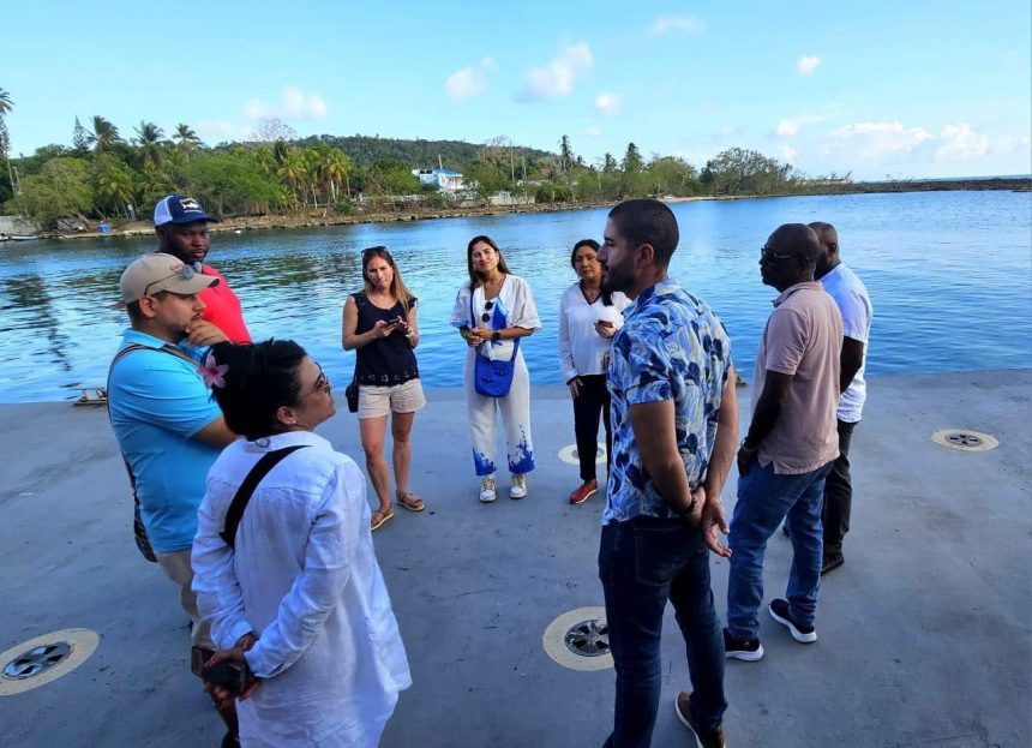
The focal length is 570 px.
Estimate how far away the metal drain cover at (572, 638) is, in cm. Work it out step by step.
Edges: (541, 639), (608, 639)
True size ≈ 30.4 cm
Size in the image = 608 − 541 = 67 px
Depth = focal length × true size / size in the image = 570 × 30.4 / 67 = 258.6 cm
